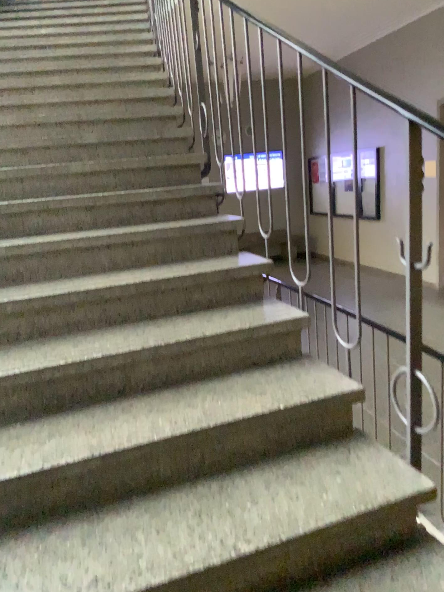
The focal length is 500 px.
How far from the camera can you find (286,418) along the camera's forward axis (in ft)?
4.73

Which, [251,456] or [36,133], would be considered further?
[36,133]

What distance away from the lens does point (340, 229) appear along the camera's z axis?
1588mm

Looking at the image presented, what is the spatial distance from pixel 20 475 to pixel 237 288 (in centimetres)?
103

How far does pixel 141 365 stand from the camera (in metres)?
1.59

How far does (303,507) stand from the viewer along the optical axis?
1259 millimetres

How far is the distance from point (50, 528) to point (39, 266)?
1084mm

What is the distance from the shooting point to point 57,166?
8.87 feet

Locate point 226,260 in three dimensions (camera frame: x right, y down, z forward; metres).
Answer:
(0.02, -0.16, 2.13)

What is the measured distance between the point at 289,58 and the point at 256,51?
22cm

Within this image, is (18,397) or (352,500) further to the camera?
(18,397)

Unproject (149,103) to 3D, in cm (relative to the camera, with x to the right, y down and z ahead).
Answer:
(-50, -132, 337)

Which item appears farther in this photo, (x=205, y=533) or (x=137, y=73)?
(x=137, y=73)

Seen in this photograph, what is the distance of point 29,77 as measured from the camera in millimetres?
3665

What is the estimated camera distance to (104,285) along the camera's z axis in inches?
74.5

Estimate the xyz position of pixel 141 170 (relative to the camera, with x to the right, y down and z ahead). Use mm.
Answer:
(-435, -678, 2676)

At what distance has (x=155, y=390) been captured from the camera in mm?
1639

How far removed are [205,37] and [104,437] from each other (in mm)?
2036

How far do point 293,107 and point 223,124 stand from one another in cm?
73

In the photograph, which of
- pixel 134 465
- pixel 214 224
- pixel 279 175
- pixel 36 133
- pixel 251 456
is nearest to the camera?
pixel 134 465

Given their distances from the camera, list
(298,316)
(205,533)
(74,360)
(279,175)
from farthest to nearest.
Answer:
(279,175)
(298,316)
(74,360)
(205,533)

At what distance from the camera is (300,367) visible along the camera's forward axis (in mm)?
1764

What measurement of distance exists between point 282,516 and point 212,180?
5.65 ft
